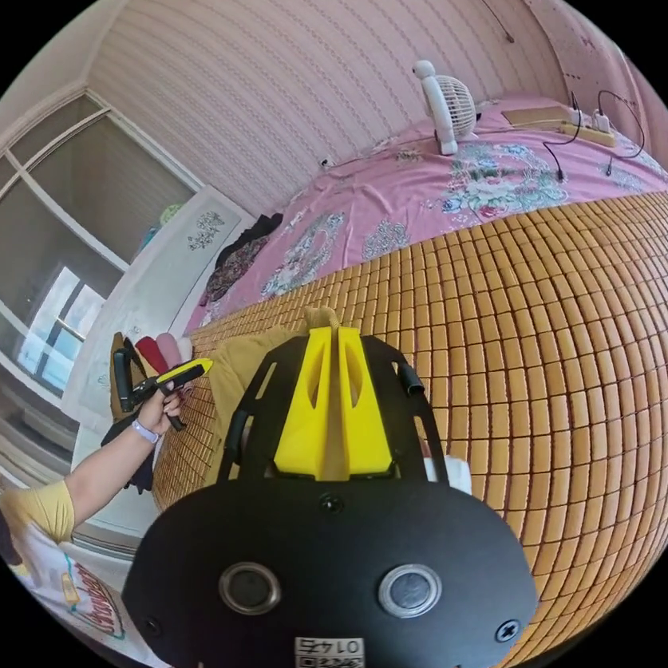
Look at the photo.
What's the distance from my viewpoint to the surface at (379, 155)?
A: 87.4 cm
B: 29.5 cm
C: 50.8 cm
A: 87.4 cm
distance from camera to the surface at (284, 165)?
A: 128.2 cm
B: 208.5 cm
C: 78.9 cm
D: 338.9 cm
A: 128.2 cm
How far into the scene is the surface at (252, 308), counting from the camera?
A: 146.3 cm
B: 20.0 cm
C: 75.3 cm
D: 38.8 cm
C: 75.3 cm
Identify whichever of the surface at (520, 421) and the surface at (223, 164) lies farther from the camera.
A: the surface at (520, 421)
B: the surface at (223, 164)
B: the surface at (223, 164)
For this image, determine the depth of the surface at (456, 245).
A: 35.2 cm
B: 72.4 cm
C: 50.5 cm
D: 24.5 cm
A: 35.2 cm
